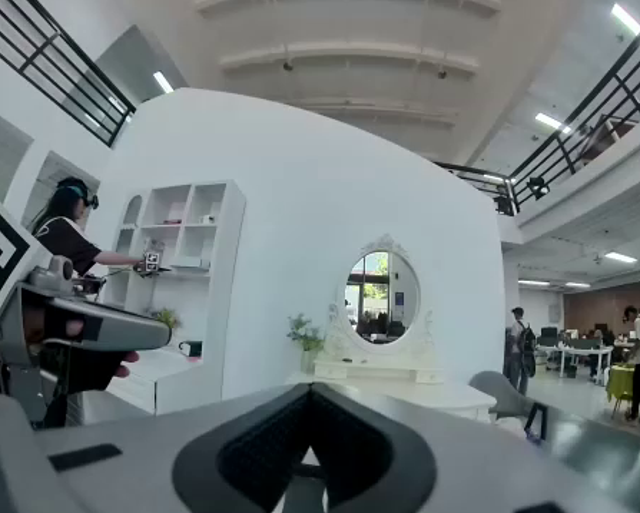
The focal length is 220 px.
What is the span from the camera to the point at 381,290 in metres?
1.28

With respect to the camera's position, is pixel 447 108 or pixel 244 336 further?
pixel 447 108

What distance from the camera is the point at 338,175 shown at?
145.7cm

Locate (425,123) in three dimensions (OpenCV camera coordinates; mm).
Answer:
(2266, -2853, 4065)

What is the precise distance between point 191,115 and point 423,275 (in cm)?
246.0

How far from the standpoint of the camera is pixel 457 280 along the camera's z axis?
4.101ft

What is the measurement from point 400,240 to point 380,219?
179 millimetres

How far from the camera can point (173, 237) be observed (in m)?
1.30

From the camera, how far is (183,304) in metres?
1.28

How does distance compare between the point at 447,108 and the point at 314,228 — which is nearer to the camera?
the point at 314,228

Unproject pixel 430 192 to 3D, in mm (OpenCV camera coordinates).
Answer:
(764, -449, 1405)

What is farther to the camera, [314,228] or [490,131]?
[490,131]

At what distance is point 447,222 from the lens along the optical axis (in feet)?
4.42

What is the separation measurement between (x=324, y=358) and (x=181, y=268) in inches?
37.65

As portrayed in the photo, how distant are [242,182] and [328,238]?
0.77 m

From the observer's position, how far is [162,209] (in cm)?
139.3

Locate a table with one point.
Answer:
(398, 396)

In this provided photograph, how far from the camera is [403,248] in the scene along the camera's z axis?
49.84 inches
